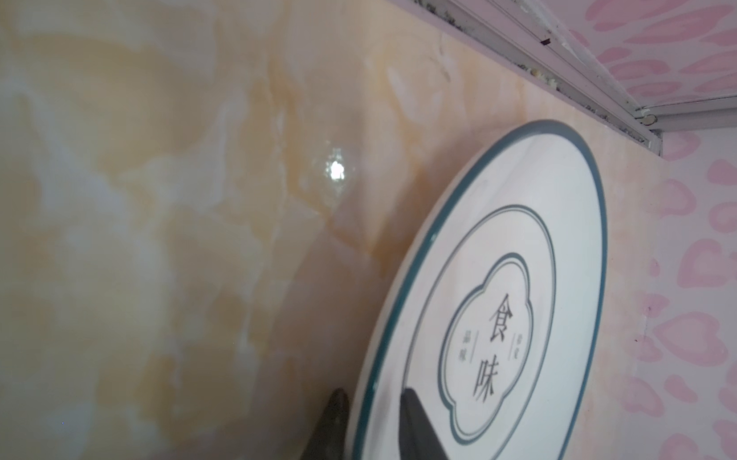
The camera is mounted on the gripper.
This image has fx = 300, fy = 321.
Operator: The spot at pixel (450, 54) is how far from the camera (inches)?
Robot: Depth: 4.3 in.
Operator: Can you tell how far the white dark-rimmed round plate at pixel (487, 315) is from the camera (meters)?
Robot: It's 0.130 m away.
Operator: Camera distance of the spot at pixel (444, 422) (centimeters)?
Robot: Roughly 11.9 cm.
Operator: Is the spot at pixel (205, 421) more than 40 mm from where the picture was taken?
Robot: Yes
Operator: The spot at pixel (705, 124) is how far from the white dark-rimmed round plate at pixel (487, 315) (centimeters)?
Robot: Around 53.7 cm, point to point.
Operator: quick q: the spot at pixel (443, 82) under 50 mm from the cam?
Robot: No
